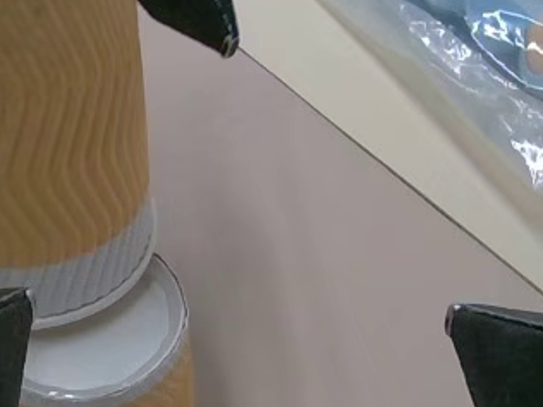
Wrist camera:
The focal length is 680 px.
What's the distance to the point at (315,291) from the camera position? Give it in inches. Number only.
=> 11.4
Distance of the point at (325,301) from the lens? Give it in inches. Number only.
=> 11.2
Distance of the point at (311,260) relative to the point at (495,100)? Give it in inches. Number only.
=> 5.5
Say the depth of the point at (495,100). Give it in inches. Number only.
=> 14.6
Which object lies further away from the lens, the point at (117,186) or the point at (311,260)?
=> point at (311,260)
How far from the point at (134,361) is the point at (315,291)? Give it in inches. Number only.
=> 5.4
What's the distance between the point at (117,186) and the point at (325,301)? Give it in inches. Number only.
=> 6.0
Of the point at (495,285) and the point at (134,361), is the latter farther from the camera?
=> no
